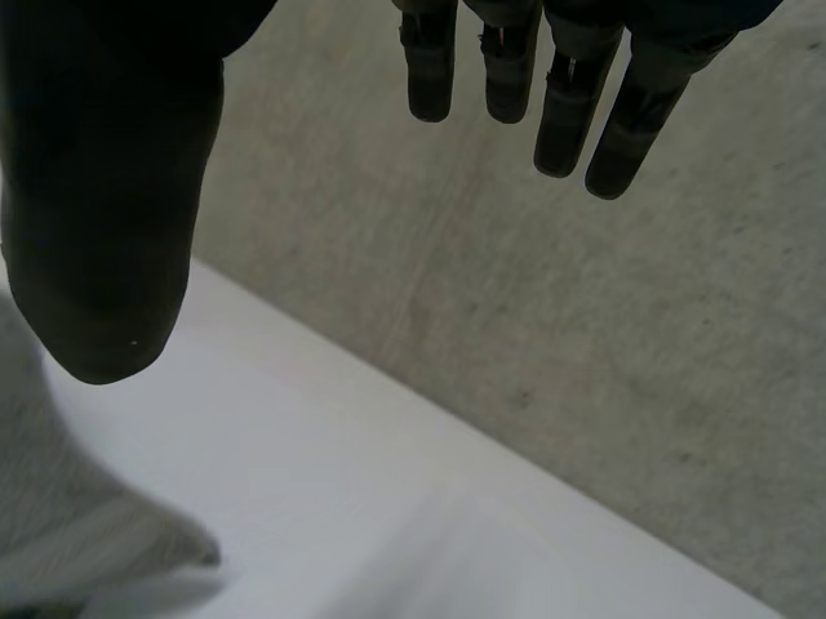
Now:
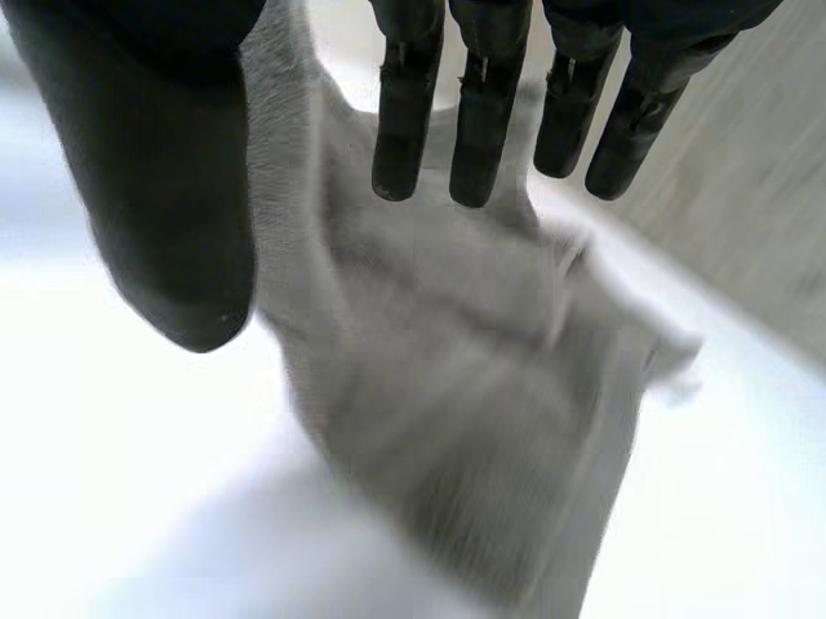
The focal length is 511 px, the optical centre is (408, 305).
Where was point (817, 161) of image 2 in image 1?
[501, 305]
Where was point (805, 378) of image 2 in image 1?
[530, 487]
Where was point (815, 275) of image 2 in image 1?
[521, 394]
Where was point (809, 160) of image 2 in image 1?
[496, 304]
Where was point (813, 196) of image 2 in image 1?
[505, 332]
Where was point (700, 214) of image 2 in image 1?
[431, 352]
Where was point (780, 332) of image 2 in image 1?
[510, 444]
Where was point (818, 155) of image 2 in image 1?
[501, 300]
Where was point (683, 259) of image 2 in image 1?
[427, 392]
